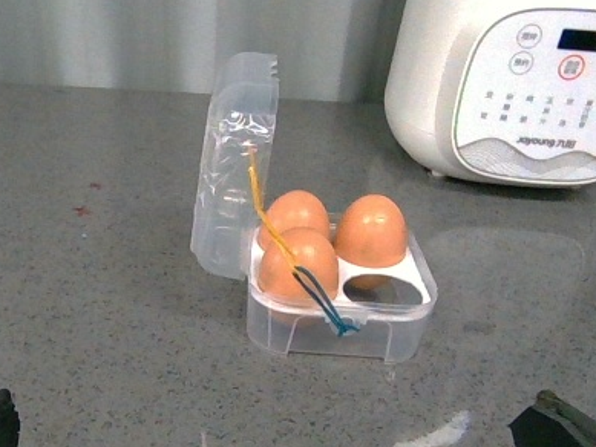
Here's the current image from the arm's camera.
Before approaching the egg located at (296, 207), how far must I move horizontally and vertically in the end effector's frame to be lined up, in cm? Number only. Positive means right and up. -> [4.0, -6.7]
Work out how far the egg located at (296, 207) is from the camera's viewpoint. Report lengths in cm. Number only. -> 34.8
